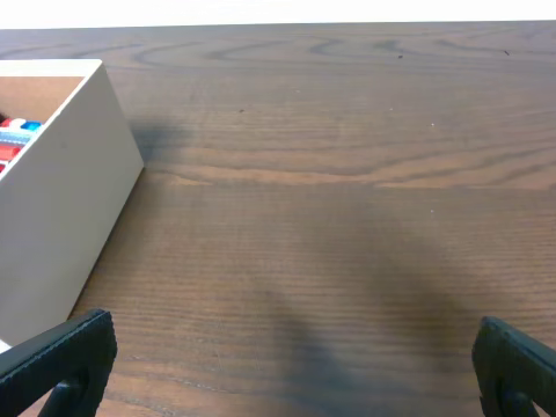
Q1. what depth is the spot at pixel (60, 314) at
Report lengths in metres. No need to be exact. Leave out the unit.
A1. 0.24

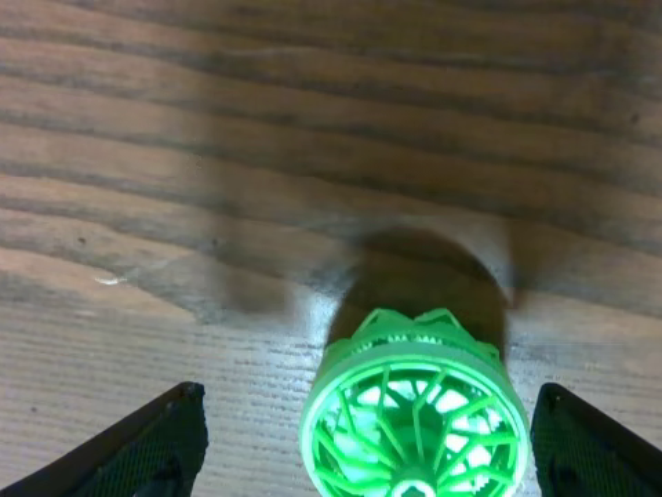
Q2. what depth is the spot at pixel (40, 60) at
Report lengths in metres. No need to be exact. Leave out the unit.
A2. 0.11

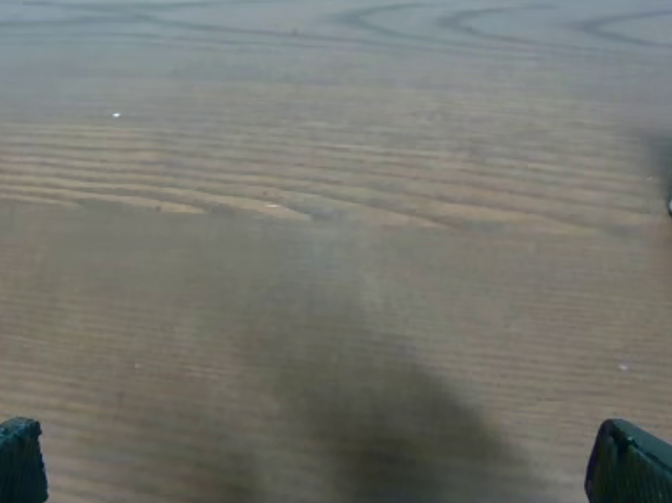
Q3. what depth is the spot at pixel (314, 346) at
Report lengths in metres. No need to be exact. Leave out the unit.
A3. 0.26

